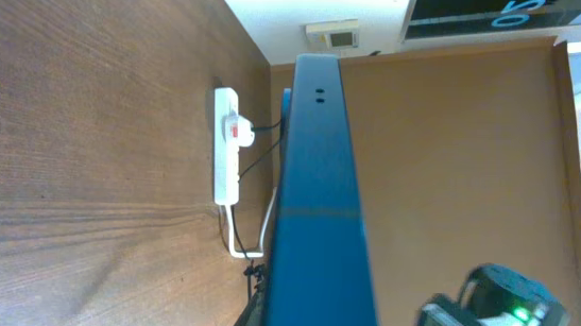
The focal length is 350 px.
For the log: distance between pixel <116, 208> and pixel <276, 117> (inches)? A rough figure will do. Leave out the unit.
28
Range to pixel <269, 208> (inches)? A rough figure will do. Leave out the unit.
36
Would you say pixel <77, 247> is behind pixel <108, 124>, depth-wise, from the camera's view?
Nope
